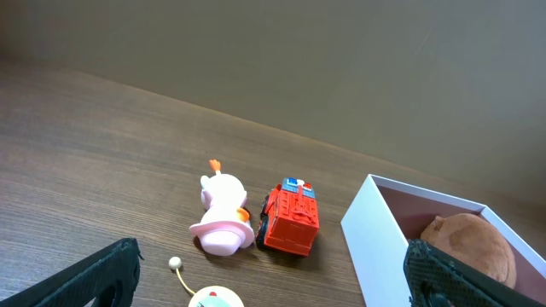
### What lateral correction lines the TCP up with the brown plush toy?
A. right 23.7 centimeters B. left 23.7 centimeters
A

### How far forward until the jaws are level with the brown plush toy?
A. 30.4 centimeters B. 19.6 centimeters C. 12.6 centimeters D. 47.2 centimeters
B

